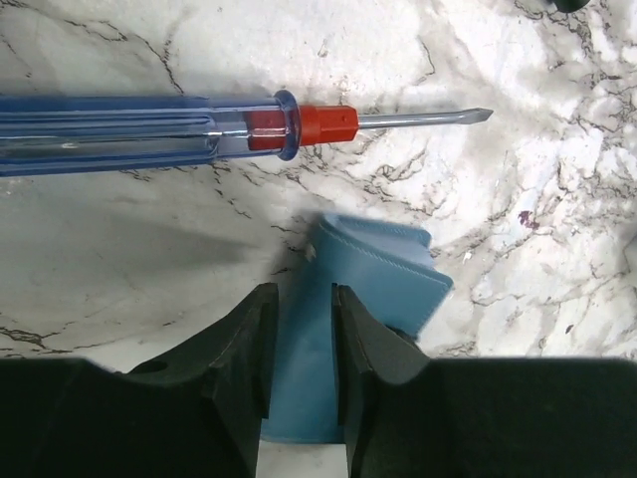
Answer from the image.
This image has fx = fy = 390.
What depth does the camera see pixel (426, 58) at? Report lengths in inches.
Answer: 6.5 in
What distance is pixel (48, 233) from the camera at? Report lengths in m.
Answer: 0.129 m
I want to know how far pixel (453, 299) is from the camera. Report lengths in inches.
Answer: 9.5 in
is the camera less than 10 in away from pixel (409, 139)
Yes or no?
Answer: Yes
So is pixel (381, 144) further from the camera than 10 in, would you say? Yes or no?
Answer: No
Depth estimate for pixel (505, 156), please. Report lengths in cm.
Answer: 21.0 cm
